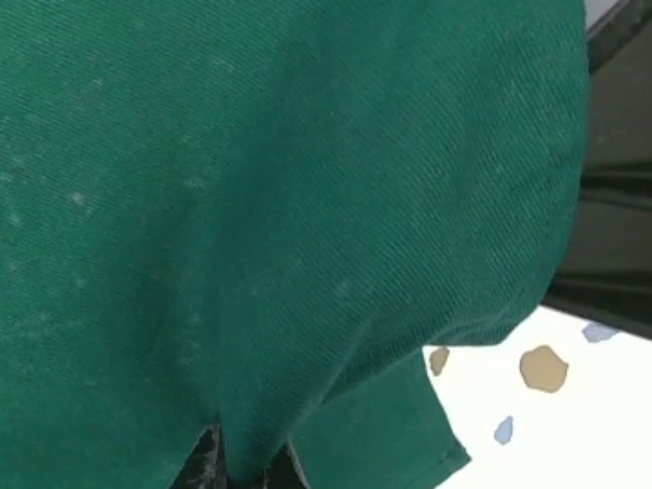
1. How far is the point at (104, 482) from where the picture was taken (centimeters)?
It's 19.0 cm away.
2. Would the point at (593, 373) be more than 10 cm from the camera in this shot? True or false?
true
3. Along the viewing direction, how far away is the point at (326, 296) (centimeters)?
Roughly 13.0 cm from the viewpoint.
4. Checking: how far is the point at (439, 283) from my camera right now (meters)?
Approximately 0.133 m.
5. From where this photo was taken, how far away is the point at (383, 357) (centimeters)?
It's about 13.6 cm away.
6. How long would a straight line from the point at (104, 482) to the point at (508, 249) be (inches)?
Estimated: 5.1 in.
